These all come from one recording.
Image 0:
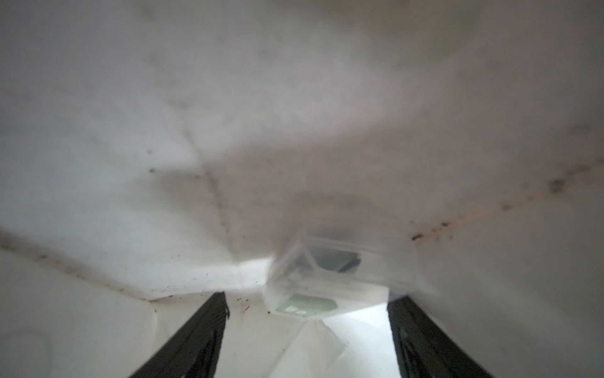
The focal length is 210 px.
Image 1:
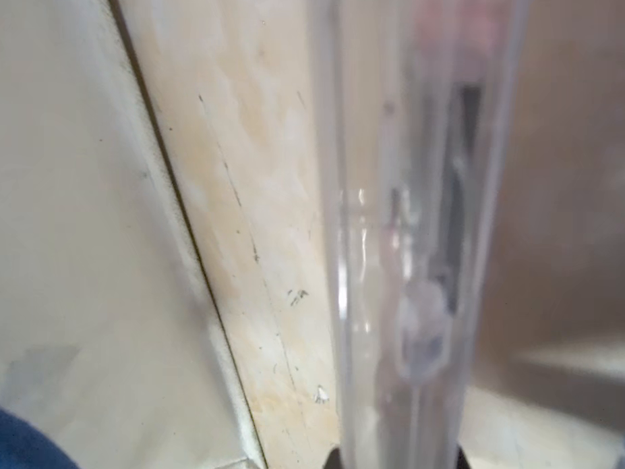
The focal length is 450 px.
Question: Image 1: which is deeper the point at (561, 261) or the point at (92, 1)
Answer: the point at (92, 1)

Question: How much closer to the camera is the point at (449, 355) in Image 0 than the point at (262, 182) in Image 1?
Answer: 0.066 m

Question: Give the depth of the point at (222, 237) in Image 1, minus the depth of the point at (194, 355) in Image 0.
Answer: 0.096 m

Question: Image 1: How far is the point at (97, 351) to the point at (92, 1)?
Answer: approx. 0.112 m

